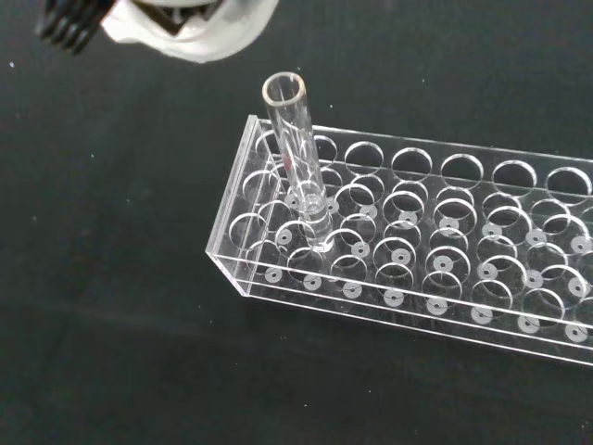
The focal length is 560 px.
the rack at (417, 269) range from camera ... 12.9 inches
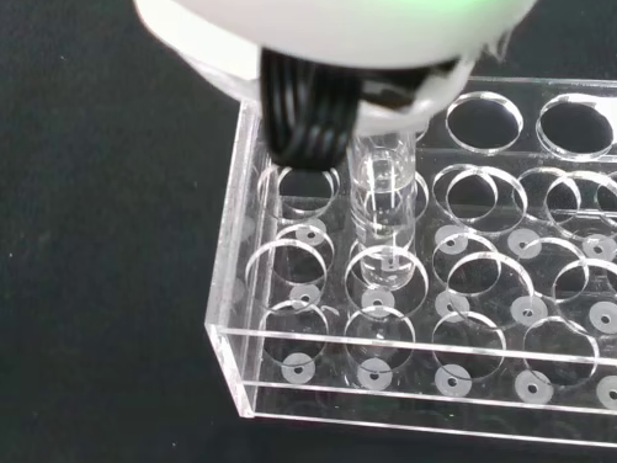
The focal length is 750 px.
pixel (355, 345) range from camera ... 9.7 inches
